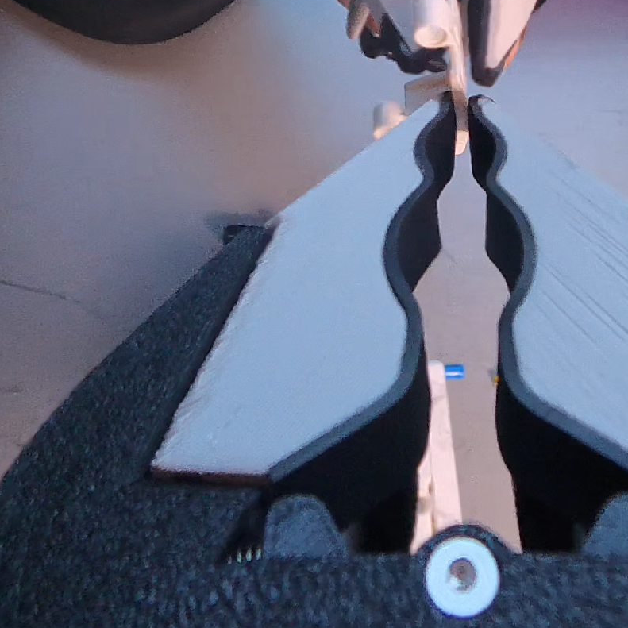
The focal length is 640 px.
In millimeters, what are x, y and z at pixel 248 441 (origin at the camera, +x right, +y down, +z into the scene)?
(-6, 12, 74)

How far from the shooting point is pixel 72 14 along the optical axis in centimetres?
32.7

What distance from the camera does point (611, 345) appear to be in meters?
0.073

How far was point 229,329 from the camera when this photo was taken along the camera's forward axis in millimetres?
86

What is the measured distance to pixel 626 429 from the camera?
0.216 ft

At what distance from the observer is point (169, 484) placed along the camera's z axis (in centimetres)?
7.3

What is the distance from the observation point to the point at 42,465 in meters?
0.077

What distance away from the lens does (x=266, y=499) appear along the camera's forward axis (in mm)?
71

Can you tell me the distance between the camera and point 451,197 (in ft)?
1.119

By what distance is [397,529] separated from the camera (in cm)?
27.8
